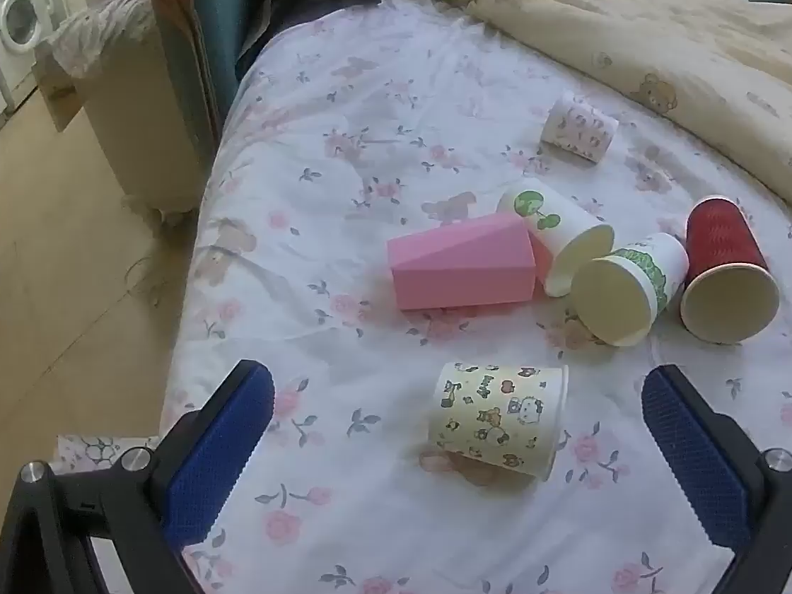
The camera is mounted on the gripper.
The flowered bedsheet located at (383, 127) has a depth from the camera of 45.8 centimetres.
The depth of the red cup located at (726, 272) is 28.5 centimetres.
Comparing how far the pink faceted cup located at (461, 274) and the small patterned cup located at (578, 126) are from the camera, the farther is the small patterned cup.
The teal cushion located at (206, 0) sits 37.1 centimetres from the camera.
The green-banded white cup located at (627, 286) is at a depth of 28.0 centimetres.
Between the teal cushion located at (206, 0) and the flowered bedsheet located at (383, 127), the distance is 26.0 centimetres.
